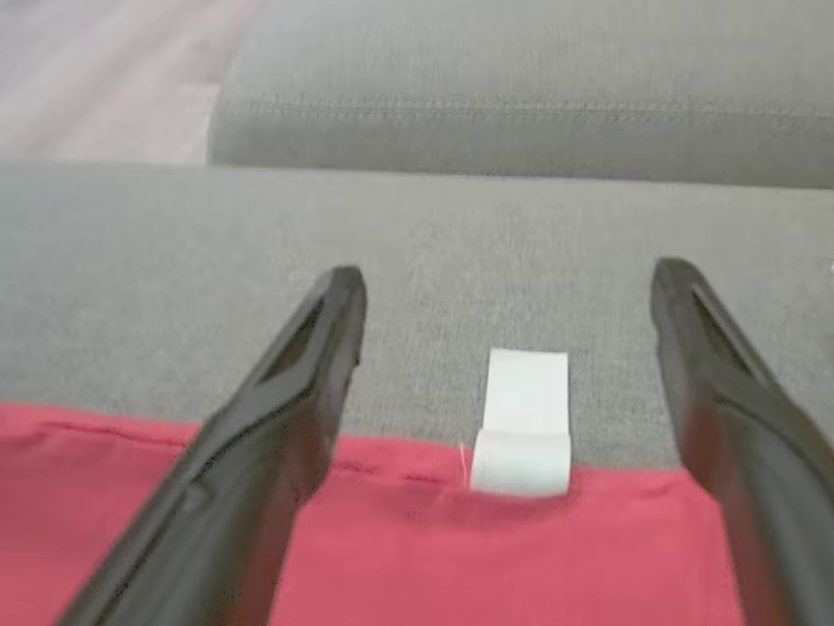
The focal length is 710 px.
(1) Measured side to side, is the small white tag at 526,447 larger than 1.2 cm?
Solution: Yes
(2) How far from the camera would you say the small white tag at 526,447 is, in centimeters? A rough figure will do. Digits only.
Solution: 19
